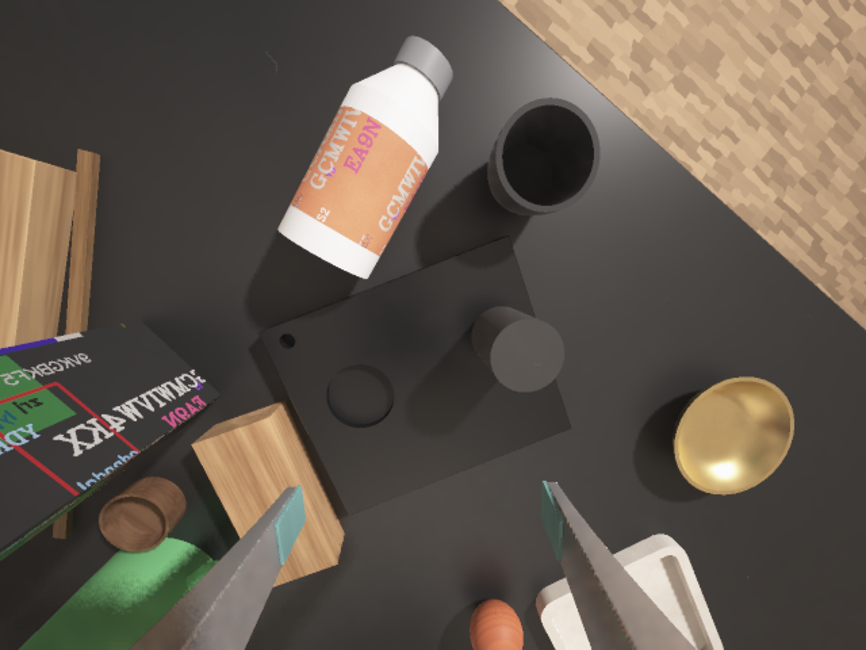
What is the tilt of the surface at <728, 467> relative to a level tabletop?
~41 deg
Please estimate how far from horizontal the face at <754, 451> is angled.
~43 deg
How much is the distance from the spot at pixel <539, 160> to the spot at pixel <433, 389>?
~6 inches
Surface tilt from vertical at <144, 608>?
~0 deg
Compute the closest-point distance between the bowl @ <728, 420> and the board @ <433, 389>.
~3 inches
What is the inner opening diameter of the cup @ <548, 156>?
~2 inches
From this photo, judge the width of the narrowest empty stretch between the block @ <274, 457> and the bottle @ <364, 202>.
~4 inches
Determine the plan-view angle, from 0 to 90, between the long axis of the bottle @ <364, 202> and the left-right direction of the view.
~59 deg
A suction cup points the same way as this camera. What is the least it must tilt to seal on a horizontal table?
~11 deg
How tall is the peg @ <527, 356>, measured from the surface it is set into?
~2 inches
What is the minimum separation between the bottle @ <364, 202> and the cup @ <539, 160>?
~1 inch
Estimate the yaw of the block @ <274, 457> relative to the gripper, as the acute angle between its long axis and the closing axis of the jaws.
~73 deg
